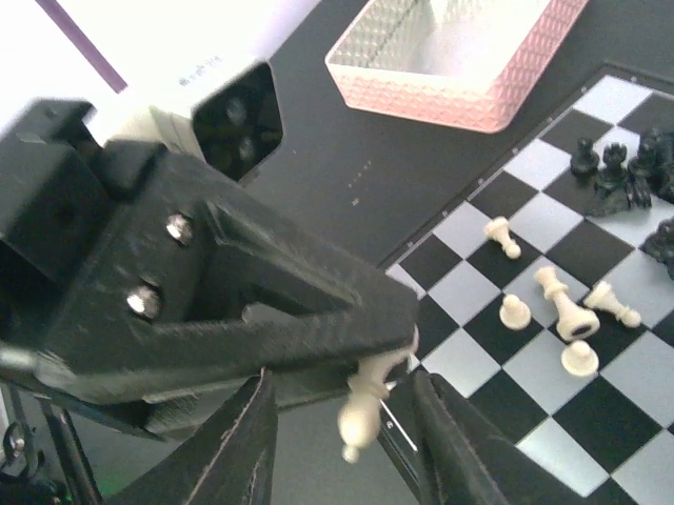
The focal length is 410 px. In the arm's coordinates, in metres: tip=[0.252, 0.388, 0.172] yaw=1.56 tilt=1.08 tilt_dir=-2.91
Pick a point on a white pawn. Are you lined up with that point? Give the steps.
White pawn: at (497, 230)
Where the gripper would land if it went straight down: (353, 401)
Offset right in the image ≈ 0.042 m
Offset up in the image ≈ 0.121 m
Image right, in the arm's axes = (cos(yaw), sin(yaw)) = (cos(1.56), sin(1.56)) = (0.011, 1.000)
Image up, in the arm's axes = (-sin(yaw), cos(yaw)) = (-1.000, 0.011)
Move = offset right * image right + offset up * image up = 0.042 * (0.011, 1.000) + 0.121 * (-1.000, 0.011) = (-0.121, 0.043) m
Goal = tip + move = (0.252, 0.388) + (-0.121, 0.043) = (0.131, 0.431) m
Length of the move = sqrt((-0.121)^2 + 0.043^2) = 0.128 m
Lined up (within 0.02 m)? 0.128 >= 0.02, so no
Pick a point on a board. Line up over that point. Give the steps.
Board: at (597, 430)
Where the gripper would land if it went straight down: (353, 401)
Offset right in the image ≈ 0.062 m
Offset up in the image ≈ 0.011 m (measured parallel to the ground, though from here the point appears below the landing spot)
Image right, in the arm's axes = (cos(yaw), sin(yaw)) = (cos(1.56), sin(1.56)) = (0.011, 1.000)
Image up, in the arm's axes = (-sin(yaw), cos(yaw)) = (-1.000, 0.011)
Move = offset right * image right + offset up * image up = 0.062 * (0.011, 1.000) + 0.011 * (-1.000, 0.011) = (-0.010, 0.062) m
Goal = tip + move = (0.252, 0.388) + (-0.010, 0.062) = (0.242, 0.450) m
Length of the move = sqrt((-0.010)^2 + 0.062^2) = 0.063 m
Lined up before the move (within 0.02 m)? 0.063 >= 0.02, so no
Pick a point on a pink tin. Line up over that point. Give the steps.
Pink tin: at (457, 63)
Where the gripper would land if it went straight down: (353, 401)
Offset right in the image ≈ 0.045 m
Offset up in the image ≈ 0.321 m
Image right, in the arm's axes = (cos(yaw), sin(yaw)) = (cos(1.56), sin(1.56)) = (0.011, 1.000)
Image up, in the arm's axes = (-sin(yaw), cos(yaw)) = (-1.000, 0.011)
Move = offset right * image right + offset up * image up = 0.045 * (0.011, 1.000) + 0.321 * (-1.000, 0.011) = (-0.321, 0.049) m
Goal = tip + move = (0.252, 0.388) + (-0.321, 0.049) = (-0.069, 0.437) m
Length of the move = sqrt((-0.321)^2 + 0.049^2) = 0.325 m
Lined up before the move (within 0.02 m)? 0.325 >= 0.02, so no
